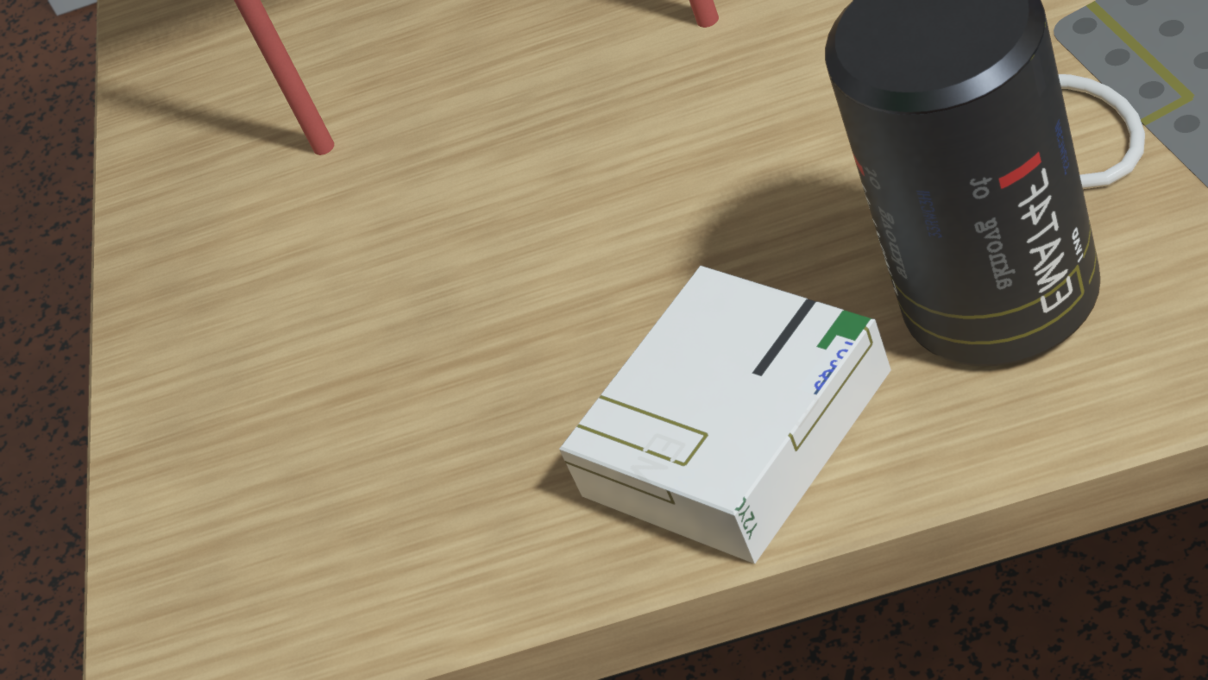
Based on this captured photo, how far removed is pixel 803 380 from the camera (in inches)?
29.97

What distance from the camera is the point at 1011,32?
0.70 m

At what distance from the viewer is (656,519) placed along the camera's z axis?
770 mm

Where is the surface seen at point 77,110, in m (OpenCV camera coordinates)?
(-0.578, -0.252, 2.635)

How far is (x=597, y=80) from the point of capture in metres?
0.93

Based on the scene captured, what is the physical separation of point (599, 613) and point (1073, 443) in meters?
0.16

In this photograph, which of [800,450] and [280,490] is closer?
[800,450]

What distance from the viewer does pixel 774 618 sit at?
2.513 feet

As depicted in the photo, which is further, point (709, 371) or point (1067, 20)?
point (1067, 20)

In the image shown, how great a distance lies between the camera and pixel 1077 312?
76.8 cm

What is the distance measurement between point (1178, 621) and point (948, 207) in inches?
45.22

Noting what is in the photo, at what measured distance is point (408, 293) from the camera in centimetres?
88.3

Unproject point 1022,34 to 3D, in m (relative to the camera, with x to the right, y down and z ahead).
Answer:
(0.121, -0.089, 0.696)

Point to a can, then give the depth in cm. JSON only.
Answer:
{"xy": [967, 172], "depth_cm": 70.9}

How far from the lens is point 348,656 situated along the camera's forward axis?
77.7 cm

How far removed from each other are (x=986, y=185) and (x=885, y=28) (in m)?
0.06

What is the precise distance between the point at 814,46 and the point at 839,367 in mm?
189

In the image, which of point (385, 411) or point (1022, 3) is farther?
point (385, 411)
